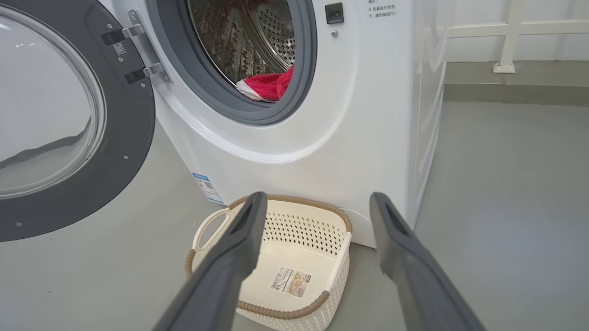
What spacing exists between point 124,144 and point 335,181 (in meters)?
0.40

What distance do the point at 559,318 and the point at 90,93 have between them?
0.82 metres

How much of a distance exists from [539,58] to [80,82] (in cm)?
135.2

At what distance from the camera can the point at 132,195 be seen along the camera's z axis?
0.94 metres

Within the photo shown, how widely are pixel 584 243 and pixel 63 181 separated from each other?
0.94 m

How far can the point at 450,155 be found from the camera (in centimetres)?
70.8

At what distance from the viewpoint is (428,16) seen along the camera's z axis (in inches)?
11.48

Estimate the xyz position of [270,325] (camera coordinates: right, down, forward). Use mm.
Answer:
(-37, 253, 418)

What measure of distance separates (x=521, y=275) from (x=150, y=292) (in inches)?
29.18

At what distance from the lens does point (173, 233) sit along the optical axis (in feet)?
2.42

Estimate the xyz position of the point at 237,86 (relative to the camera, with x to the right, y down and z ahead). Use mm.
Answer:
(-117, -163, 539)

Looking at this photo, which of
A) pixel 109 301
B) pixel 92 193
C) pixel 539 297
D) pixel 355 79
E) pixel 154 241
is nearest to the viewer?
pixel 355 79

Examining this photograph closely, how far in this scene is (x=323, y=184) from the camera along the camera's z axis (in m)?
0.47

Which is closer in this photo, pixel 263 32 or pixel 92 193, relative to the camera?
pixel 92 193

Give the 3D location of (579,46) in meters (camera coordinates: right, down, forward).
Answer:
(0.985, -0.412, 0.788)

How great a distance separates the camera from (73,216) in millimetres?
494

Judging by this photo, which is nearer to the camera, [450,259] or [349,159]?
[349,159]

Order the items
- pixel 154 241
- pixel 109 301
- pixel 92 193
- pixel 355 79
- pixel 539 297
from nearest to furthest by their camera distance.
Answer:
pixel 355 79 < pixel 539 297 < pixel 92 193 < pixel 109 301 < pixel 154 241

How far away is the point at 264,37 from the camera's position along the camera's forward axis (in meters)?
0.64

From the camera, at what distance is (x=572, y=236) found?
0.45 metres

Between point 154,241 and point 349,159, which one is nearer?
point 349,159

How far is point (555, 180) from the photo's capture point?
55.3 centimetres

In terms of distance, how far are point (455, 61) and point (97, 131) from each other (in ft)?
3.82
